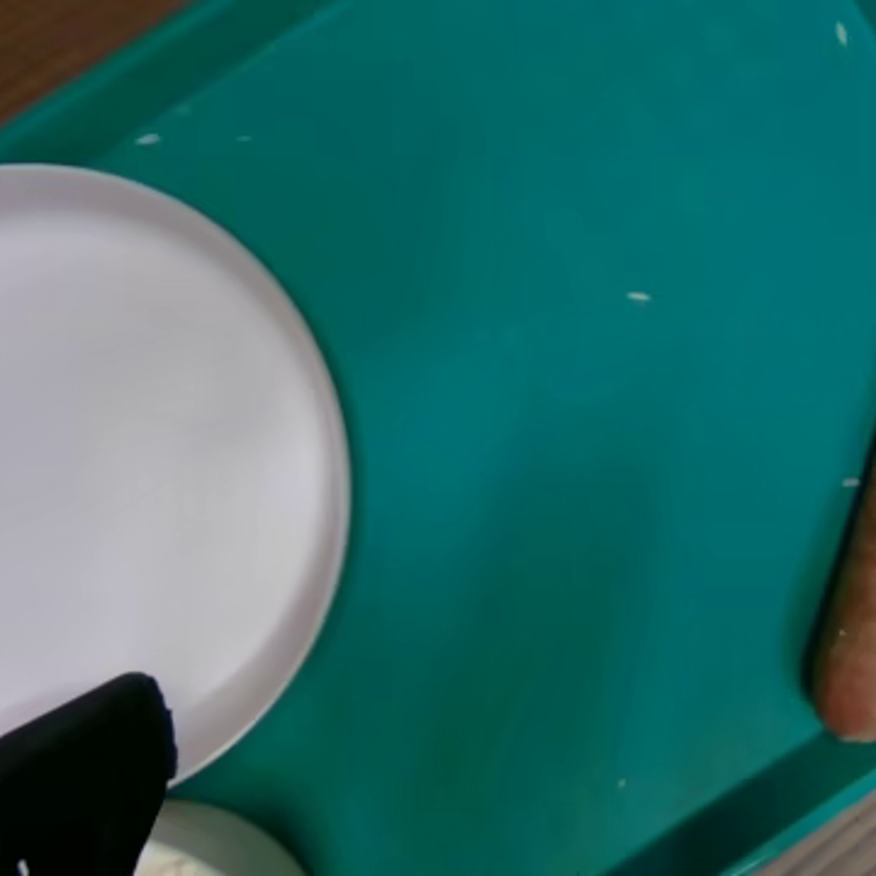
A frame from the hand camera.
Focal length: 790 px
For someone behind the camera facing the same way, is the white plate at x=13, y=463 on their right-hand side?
No
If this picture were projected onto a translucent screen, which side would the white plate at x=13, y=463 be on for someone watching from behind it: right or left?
Right
